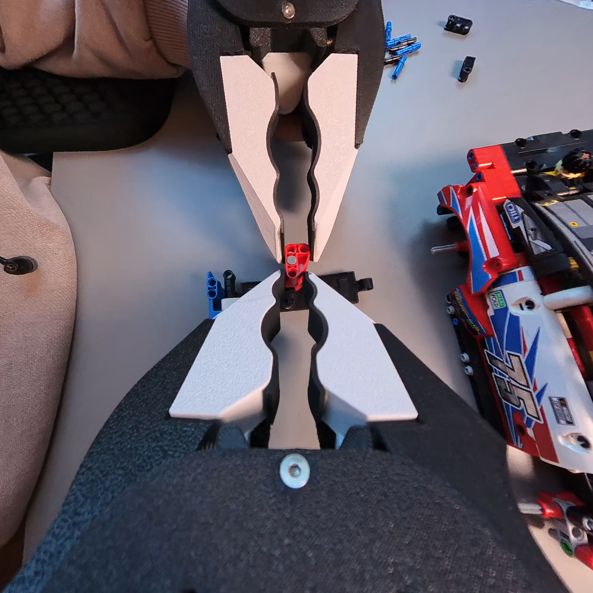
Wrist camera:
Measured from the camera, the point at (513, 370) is 14 centimeters away.
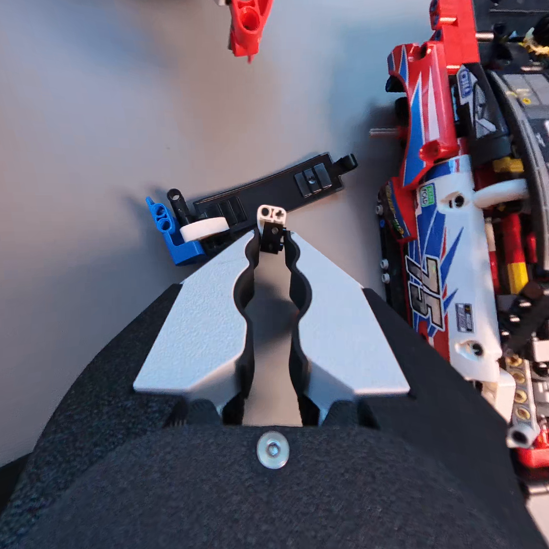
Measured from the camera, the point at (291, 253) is 12 centimeters away.
